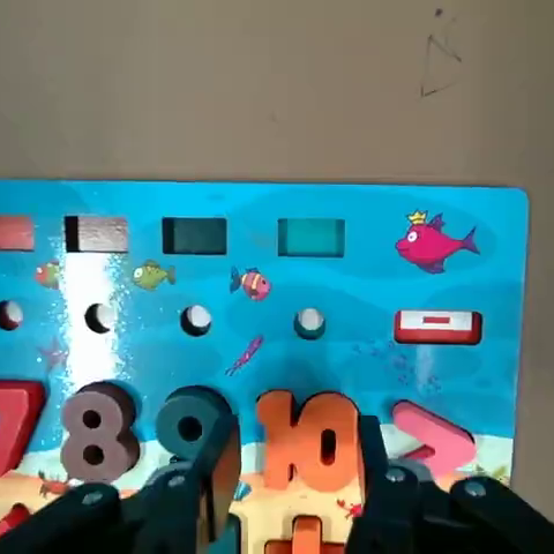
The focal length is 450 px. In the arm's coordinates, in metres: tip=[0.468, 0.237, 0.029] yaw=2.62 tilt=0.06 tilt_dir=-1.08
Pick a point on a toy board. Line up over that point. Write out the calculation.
Toy board: at (169, 306)
Spot straight below the gripper: (305, 418)
Error right in the image ≈ -0.054 m
Error up in the image ≈ 0.043 m
Image right, in the arm's axes = (cos(yaw), sin(yaw)) = (cos(2.62), sin(2.62)) = (-0.867, 0.498)
Image up, in the arm's axes = (-sin(yaw), cos(yaw)) = (-0.498, -0.867)
Move = error right * image right + error up * image up = -0.054 * (-0.867, 0.498) + 0.043 * (-0.498, -0.867) = (0.025, -0.064) m
New position = tip + move = (0.468, 0.237) + (0.025, -0.064) = (0.493, 0.173) m
Distance to move = sqrt(0.025^2 + (-0.064)^2) = 0.069 m
Lined up before moving (within 0.02 m)? 0.069 >= 0.02, so no
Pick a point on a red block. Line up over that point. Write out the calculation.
Red block: at (15, 401)
Spot straight below the gripper: (305, 418)
Error right in the image ≈ -0.116 m
Error up in the image ≈ 0.006 m
Image right, in the arm's axes = (cos(yaw), sin(yaw)) = (cos(2.62), sin(2.62)) = (-0.867, 0.498)
Image up, in the arm's axes = (-sin(yaw), cos(yaw)) = (-0.498, -0.867)
Move = error right * image right + error up * image up = -0.116 * (-0.867, 0.498) + 0.006 * (-0.498, -0.867) = (0.098, -0.063) m
New position = tip + move = (0.468, 0.237) + (0.098, -0.063) = (0.566, 0.174) m
Distance to move = sqrt(0.098^2 + (-0.063)^2) = 0.117 m
Lined up before moving (within 0.02 m)? 0.117 >= 0.02, so no
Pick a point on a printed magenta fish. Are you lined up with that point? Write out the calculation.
Printed magenta fish: at (425, 247)
Spot straight below the gripper: (305, 418)
Error right in the image ≈ 0.045 m
Error up in the image ≈ 0.065 m
Image right, in the arm's axes = (cos(yaw), sin(yaw)) = (cos(2.62), sin(2.62)) = (-0.867, 0.498)
Image up, in the arm's axes = (-sin(yaw), cos(yaw)) = (-0.498, -0.867)
Move = error right * image right + error up * image up = 0.045 * (-0.867, 0.498) + 0.065 * (-0.498, -0.867) = (-0.071, -0.034) m
New position = tip + move = (0.468, 0.237) + (-0.071, -0.034) = (0.397, 0.203) m
Distance to move = sqrt((-0.071)^2 + (-0.034)^2) = 0.079 m
Lined up (within 0.02 m)? 0.079 >= 0.02, so no
